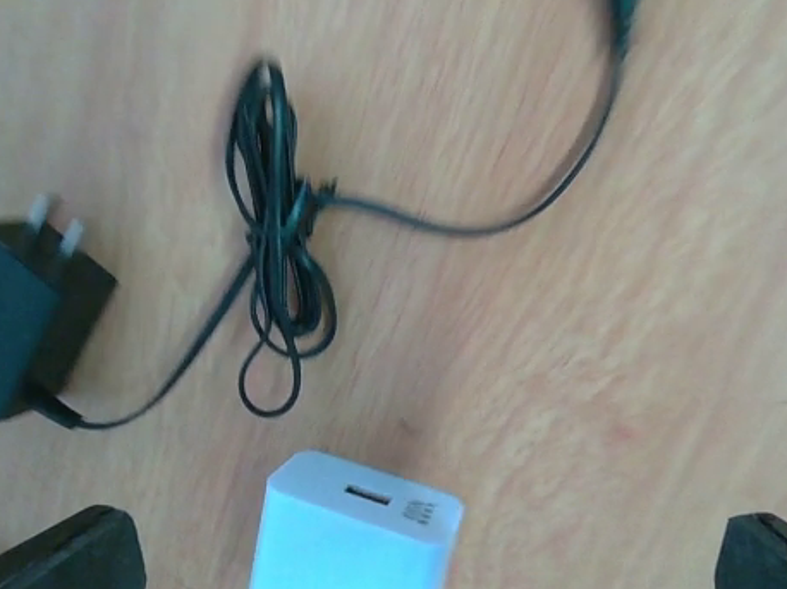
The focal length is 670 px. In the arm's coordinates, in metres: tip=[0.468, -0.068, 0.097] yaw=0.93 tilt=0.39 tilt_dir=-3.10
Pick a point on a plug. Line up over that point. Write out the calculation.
Plug: at (24, 301)
Going straight down, the gripper lands at: (517, 389)
Offset right in the image ≈ -0.133 m
Offset up in the image ≈ 0.022 m
Image right, in the arm's axes = (cos(yaw), sin(yaw)) = (cos(0.93), sin(0.93)) = (0.598, 0.802)
Image up, in the arm's axes = (-sin(yaw), cos(yaw)) = (-0.802, 0.598)
Move = offset right · image right + offset up · image up = -0.133 · (0.598, 0.802) + 0.022 · (-0.802, 0.598) = (-0.097, -0.094) m
Goal = tip + move = (0.468, -0.068) + (-0.097, -0.094) = (0.371, -0.162) m
Length of the move = √((-0.097)² + (-0.094)²) = 0.135 m
Lined up already (within 0.02 m)? 0.135 ≥ 0.02, so no
